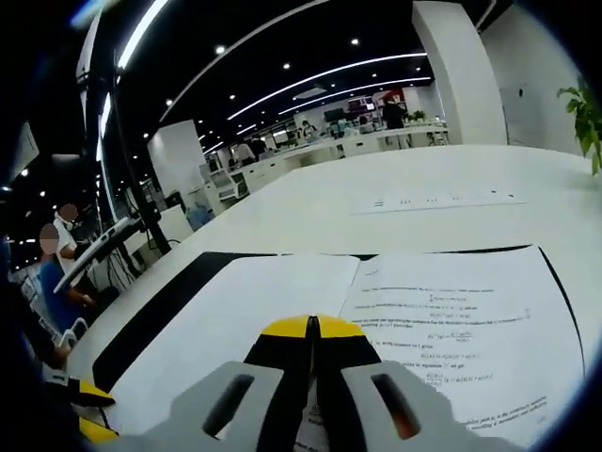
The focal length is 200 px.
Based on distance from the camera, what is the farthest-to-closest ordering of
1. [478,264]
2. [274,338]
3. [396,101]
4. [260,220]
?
[396,101], [260,220], [478,264], [274,338]

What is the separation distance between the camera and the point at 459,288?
0.104m

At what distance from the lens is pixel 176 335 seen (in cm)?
15.1

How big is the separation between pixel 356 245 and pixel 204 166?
13.188ft

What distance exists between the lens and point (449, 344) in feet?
0.250

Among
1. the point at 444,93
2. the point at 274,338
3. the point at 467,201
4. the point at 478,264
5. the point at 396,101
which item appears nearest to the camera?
the point at 274,338

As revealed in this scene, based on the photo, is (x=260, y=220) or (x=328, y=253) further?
(x=260, y=220)

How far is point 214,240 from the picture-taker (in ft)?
1.248

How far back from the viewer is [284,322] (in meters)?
0.096

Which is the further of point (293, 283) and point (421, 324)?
point (293, 283)

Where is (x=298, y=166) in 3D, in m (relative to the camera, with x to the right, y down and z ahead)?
(-0.144, -0.911, 2.676)

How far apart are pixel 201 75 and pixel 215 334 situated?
153.25 inches

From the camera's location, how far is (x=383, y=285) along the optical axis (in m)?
0.137

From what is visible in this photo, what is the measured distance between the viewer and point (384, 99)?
4.845m

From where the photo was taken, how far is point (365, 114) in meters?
4.019

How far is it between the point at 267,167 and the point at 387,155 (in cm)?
205.3

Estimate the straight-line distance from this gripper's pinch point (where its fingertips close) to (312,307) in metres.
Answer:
0.018

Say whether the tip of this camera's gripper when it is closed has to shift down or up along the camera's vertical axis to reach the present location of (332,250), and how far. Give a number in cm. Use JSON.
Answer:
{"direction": "up", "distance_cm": 4.1}

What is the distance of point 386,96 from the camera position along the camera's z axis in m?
4.787

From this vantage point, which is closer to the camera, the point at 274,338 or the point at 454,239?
the point at 274,338

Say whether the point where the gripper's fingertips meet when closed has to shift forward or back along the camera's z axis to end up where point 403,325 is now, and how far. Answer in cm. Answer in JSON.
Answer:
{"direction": "back", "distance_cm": 2.4}

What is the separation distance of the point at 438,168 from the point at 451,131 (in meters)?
2.460

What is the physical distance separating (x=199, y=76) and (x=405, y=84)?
18.494 ft

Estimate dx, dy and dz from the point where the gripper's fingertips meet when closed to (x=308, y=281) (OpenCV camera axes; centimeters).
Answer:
(-0.5, -1.7, 5.0)

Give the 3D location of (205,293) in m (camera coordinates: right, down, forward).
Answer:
(-0.126, 0.075, 0.210)

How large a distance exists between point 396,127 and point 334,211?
4160 millimetres

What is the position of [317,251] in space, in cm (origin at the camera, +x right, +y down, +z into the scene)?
(1.0, 2.4, 22.8)
